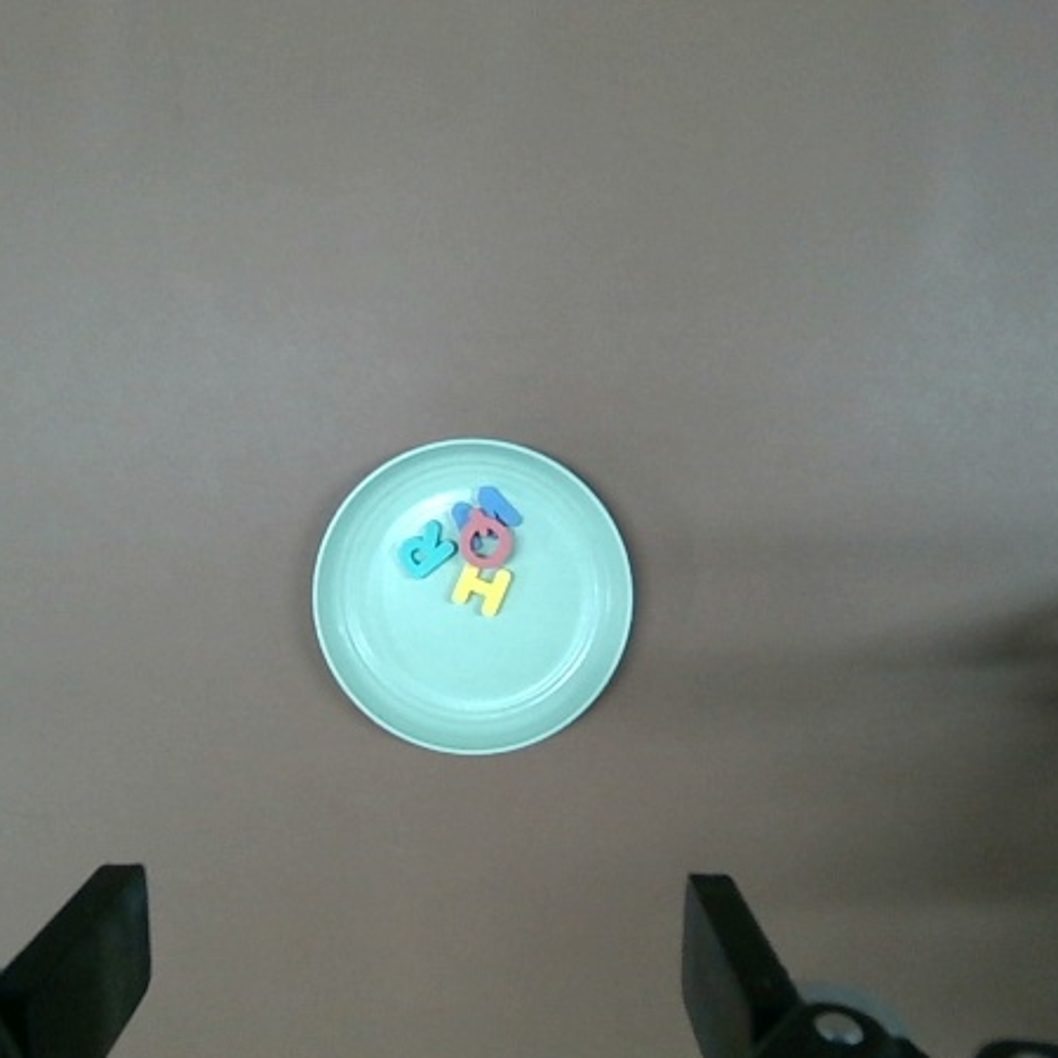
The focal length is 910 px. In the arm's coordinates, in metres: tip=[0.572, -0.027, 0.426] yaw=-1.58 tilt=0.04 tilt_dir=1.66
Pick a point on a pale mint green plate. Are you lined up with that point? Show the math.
Pale mint green plate: at (471, 682)
Going straight down, the gripper lands at: (487, 610)
Gap right in the picture ≈ -0.012 m
Gap up in the picture ≈ -0.048 m
Picture right, in the arm's axes = (cos(yaw), sin(yaw)) = (cos(-1.58), sin(-1.58)) = (-0.009, -1.000)
Picture up, in the arm's axes = (-sin(yaw), cos(yaw)) = (1.000, -0.009)
Move = gap right × picture right + gap up × picture up = -0.012 × (-0.009, -1.000) + (-0.048) × (1.000, -0.009) = (-0.048, 0.012) m
Target = tip + move = (0.572, -0.027) + (-0.048, 0.012) = (0.524, -0.015) m
Length of the move = √((-0.048)² + 0.012²) = 0.049 m
Lined up (within 0.02 m)? 0.049 ≥ 0.02, so no
